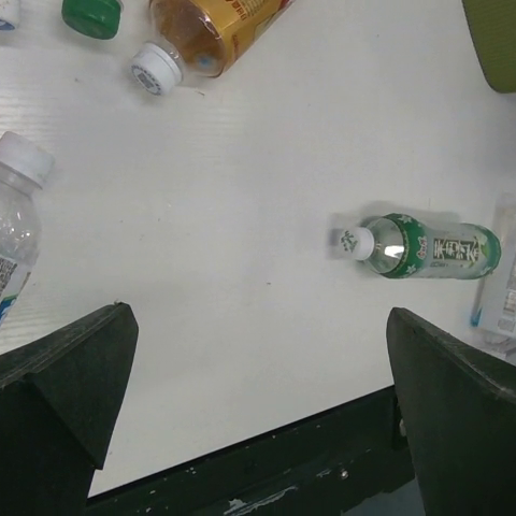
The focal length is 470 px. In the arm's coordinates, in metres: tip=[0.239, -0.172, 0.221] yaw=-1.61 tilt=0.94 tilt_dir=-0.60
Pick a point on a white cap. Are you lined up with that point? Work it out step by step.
White cap: pixel (15, 153)
Going straight down, the gripper lands at: (85, 252)
Gap right in the picture ≈ -0.046 m
Gap up in the picture ≈ 0.062 m
Picture right, in the arm's axes = (cos(yaw), sin(yaw)) = (cos(-1.61), sin(-1.61)) = (-0.039, -0.999)
Picture up, in the arm's axes = (-sin(yaw), cos(yaw)) = (0.999, -0.039)
Move = gap right × picture right + gap up × picture up = -0.046 × (-0.039, -0.999) + 0.062 × (0.999, -0.039) = (0.064, 0.044) m
Target = tip + move = (0.239, -0.172) + (0.064, 0.044) = (0.303, -0.128) m
Distance to move = √(0.064² + 0.044²) = 0.078 m
Lined up (within 0.02 m)? 0.078 ≥ 0.02, so no
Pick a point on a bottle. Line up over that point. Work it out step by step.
Bottle: pixel (409, 247)
Going straight down, the gripper lands at: (85, 252)
Gap right in the picture ≈ 0.273 m
Gap up in the picture ≈ -0.007 m
Picture right, in the arm's axes = (cos(yaw), sin(yaw)) = (cos(-1.61), sin(-1.61)) = (-0.039, -0.999)
Picture up, in the arm's axes = (-sin(yaw), cos(yaw)) = (0.999, -0.039)
Move = gap right × picture right + gap up × picture up = 0.273 × (-0.039, -0.999) + (-0.007) × (0.999, -0.039) = (-0.018, -0.272) m
Target = tip + move = (0.239, -0.172) + (-0.018, -0.272) = (0.221, -0.444) m
Distance to move = √((-0.018)² + (-0.272)²) = 0.273 m
Lined up before moving (within 0.02 m)? 0.273 ≥ 0.02, so no
